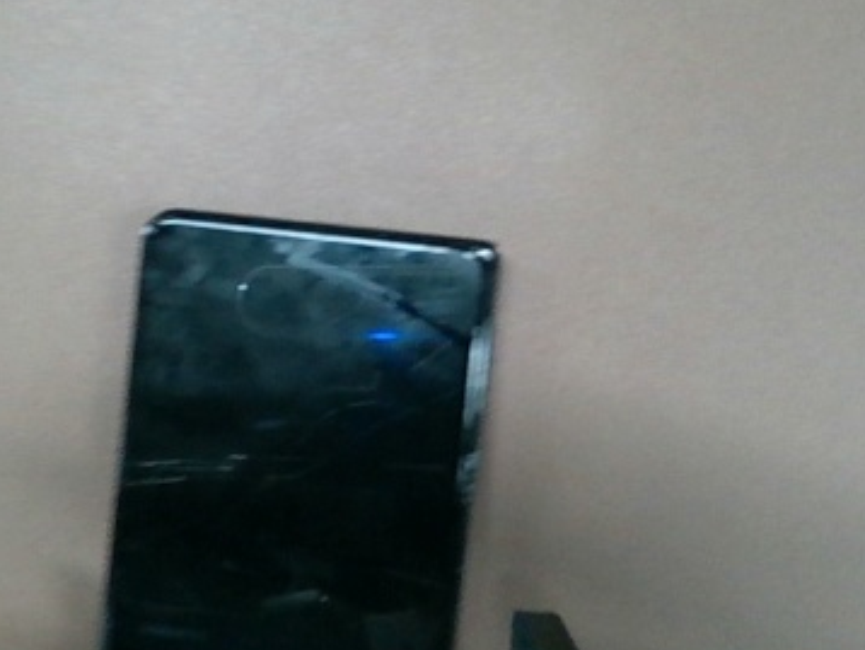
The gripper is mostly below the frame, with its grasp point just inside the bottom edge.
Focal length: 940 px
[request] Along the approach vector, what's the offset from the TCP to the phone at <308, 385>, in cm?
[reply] 3 centimeters.
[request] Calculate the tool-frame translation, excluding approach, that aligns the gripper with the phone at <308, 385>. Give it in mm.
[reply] Right by 12 millimeters, up by 39 millimeters.
